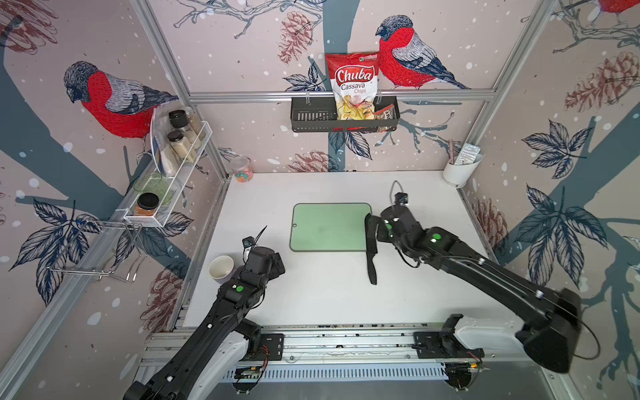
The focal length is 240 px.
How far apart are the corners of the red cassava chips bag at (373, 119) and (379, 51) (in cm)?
21.5
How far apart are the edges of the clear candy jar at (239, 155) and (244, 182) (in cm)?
13.5
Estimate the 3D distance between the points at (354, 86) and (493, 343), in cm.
80.2
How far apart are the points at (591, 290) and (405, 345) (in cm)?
51.3
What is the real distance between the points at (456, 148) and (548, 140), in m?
0.46
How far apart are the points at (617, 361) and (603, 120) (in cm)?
58.3
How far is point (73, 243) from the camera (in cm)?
55.4
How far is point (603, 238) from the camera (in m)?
0.60
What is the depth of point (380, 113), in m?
0.89
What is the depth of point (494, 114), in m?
0.99
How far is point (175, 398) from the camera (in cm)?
40.1
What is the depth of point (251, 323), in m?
0.68
